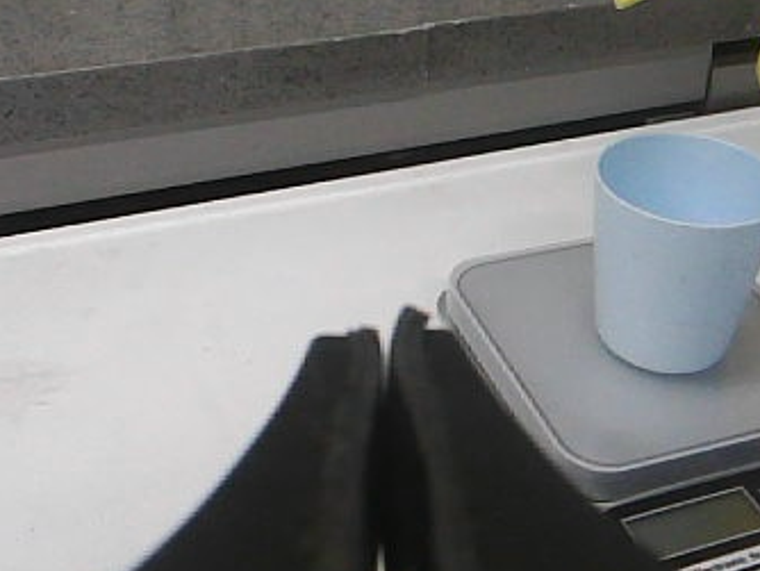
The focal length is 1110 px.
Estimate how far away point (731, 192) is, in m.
0.476
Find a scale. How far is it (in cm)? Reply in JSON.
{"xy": [747, 469], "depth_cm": 44.9}
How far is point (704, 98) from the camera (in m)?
0.782
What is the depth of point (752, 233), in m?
0.431
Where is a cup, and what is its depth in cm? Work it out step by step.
Position in the image: (686, 203)
Edge pixels: (688, 135), (688, 371)
Apparent size = 371 - 135 = 236 px
True size ~ 10.1 cm
Depth = focal length * true size / apparent size = 1110 * 10.1 / 236 = 47.5 cm
